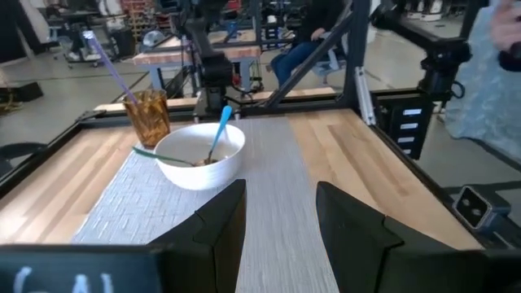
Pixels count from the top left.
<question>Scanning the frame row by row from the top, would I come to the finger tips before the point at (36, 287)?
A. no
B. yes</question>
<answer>B. yes</answer>
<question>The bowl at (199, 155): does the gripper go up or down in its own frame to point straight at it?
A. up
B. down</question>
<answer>B. down</answer>
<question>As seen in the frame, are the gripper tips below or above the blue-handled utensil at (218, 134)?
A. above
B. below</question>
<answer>B. below</answer>
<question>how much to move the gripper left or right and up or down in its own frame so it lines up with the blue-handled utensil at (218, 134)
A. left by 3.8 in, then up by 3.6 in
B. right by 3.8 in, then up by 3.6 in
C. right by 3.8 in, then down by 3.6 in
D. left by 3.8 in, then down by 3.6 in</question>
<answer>D. left by 3.8 in, then down by 3.6 in</answer>
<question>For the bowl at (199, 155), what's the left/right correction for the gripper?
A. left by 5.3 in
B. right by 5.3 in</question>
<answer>A. left by 5.3 in</answer>
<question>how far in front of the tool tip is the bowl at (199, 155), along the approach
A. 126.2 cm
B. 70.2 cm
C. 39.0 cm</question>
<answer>C. 39.0 cm</answer>
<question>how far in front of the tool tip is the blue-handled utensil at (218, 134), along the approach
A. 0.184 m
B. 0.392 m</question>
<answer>B. 0.392 m</answer>
